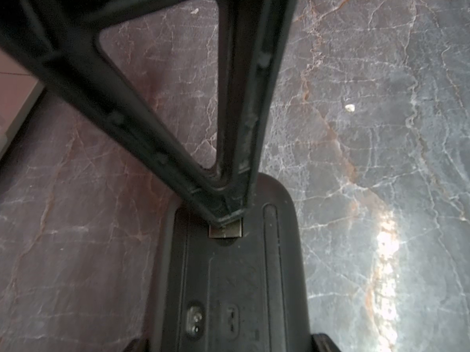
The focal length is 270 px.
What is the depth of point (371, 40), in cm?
15.5
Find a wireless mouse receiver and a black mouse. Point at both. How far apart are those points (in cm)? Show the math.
Wireless mouse receiver: at (224, 231), depth ~ 9.3 cm
Black mouse: at (234, 291), depth ~ 8.5 cm
Difference across the image ~ 1.7 cm
Depth difference = 9.3 - 8.5 = 0.8 cm
Straight-line distance = sqrt(difference across the image**2 + depth difference**2) = sqrt(1.7**2 + 0.8**2) = 1.9 cm
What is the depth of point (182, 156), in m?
0.071
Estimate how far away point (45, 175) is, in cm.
14.4
